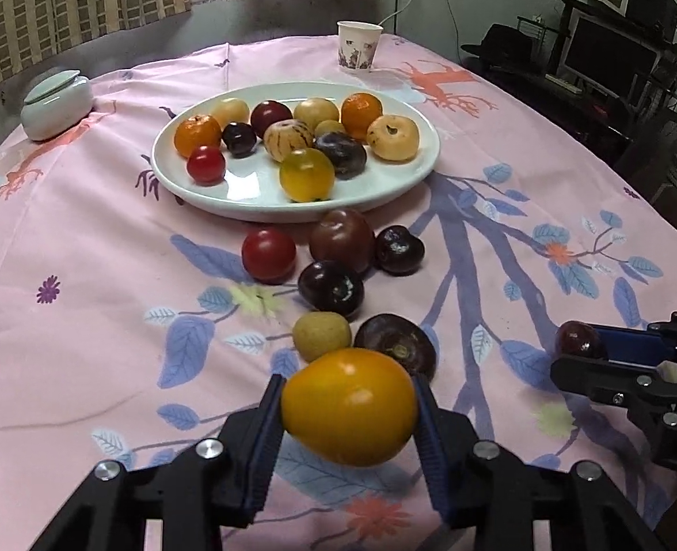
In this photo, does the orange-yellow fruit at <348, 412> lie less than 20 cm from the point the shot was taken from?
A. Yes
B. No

A

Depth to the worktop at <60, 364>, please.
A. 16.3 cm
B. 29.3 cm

A

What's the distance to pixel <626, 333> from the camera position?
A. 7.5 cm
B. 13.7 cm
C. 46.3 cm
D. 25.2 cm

B

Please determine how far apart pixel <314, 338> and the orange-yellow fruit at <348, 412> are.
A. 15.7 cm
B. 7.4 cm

B

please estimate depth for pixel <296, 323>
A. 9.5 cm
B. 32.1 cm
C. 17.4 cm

C

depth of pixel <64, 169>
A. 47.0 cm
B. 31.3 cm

B

